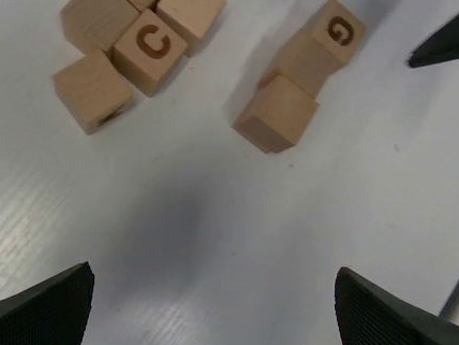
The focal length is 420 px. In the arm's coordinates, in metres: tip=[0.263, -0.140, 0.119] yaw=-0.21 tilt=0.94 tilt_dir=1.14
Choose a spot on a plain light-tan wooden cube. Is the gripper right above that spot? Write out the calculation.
Plain light-tan wooden cube: at (190, 6)
Spot straight below the gripper: (165, 257)
Error right in the picture ≈ 0.007 m
Error up in the picture ≈ 0.141 m
Picture right, in the arm's axes = (cos(yaw), sin(yaw)) = (cos(-0.21), sin(-0.21)) = (0.978, -0.208)
Picture up, in the arm's axes = (-sin(yaw), cos(yaw)) = (0.208, 0.978)
Move = error right * picture right + error up * picture up = 0.007 * (0.978, -0.208) + 0.141 * (0.208, 0.978) = (0.036, 0.136) m
New position = tip + move = (0.263, -0.140) + (0.036, 0.136) = (0.299, -0.004) m
Length of the move = sqrt(0.036^2 + 0.136^2) = 0.141 m
Lined up (within 0.02 m)? 0.141 >= 0.02, so no
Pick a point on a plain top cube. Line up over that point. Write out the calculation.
Plain top cube: at (276, 118)
Spot straight below the gripper: (165, 257)
Error right in the picture ≈ 0.054 m
Error up in the picture ≈ 0.079 m
Picture right, in the arm's axes = (cos(yaw), sin(yaw)) = (cos(-0.21), sin(-0.21)) = (0.978, -0.208)
Picture up, in the arm's axes = (-sin(yaw), cos(yaw)) = (0.208, 0.978)
Move = error right * picture right + error up * picture up = 0.054 * (0.978, -0.208) + 0.079 * (0.208, 0.978) = (0.069, 0.066) m
New position = tip + move = (0.263, -0.140) + (0.069, 0.066) = (0.332, -0.074) m
Length of the move = sqrt(0.069^2 + 0.066^2) = 0.095 m
Lined up to begin with (within 0.02 m)? 0.095 >= 0.02, so no
